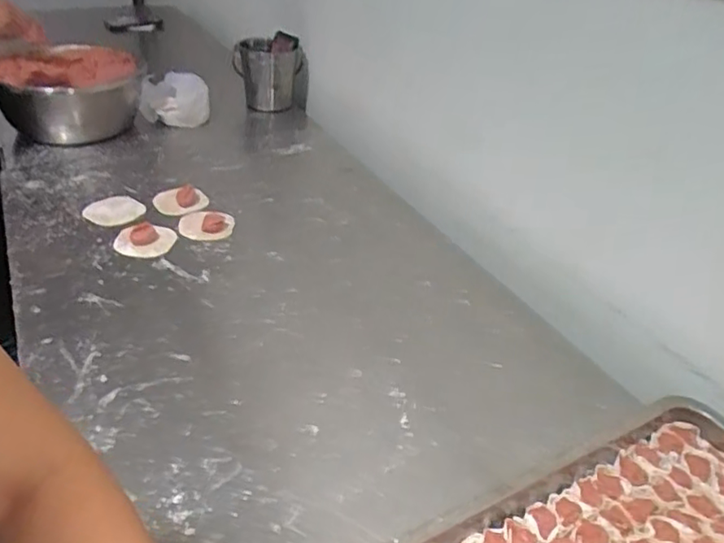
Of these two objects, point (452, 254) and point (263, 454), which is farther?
point (452, 254)

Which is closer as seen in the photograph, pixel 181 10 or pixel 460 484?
pixel 460 484

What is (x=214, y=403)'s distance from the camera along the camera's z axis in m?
0.61

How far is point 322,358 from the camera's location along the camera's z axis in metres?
0.69

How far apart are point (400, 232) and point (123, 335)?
0.46 meters

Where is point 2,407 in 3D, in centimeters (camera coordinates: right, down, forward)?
(-17.3, 6.6, 27.9)

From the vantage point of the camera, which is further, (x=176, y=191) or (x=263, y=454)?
(x=176, y=191)

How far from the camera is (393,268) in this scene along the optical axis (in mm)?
860

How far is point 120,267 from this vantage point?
0.80m

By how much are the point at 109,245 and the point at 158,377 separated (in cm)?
28.2

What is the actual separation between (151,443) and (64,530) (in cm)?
29.9

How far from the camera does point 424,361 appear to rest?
0.69 metres

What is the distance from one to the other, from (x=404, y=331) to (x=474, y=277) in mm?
165

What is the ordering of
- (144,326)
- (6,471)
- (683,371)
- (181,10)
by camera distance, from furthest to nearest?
(181,10) > (144,326) > (683,371) > (6,471)

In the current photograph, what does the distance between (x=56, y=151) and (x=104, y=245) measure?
15.05 inches

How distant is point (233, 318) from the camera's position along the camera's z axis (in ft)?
2.42

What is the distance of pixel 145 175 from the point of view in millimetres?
1024

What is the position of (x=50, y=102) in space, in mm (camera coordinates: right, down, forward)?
(-586, -319, 1089)

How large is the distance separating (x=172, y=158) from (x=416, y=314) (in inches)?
22.78

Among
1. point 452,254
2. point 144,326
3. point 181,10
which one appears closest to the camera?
point 144,326

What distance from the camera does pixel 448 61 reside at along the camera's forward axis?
2.271ft

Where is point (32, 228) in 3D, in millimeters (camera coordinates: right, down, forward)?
(-499, -65, 878)

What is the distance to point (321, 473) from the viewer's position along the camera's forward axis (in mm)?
558
